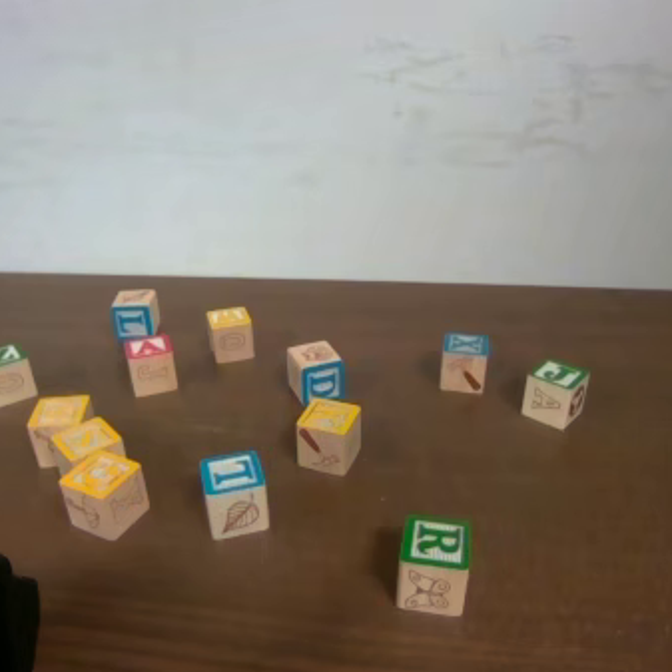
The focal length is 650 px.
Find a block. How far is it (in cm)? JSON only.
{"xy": [435, 537], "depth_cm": 29.4}
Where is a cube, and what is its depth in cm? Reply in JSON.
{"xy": [232, 475], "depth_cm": 33.4}
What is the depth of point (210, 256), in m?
0.644
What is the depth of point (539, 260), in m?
0.626
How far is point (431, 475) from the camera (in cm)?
38.3
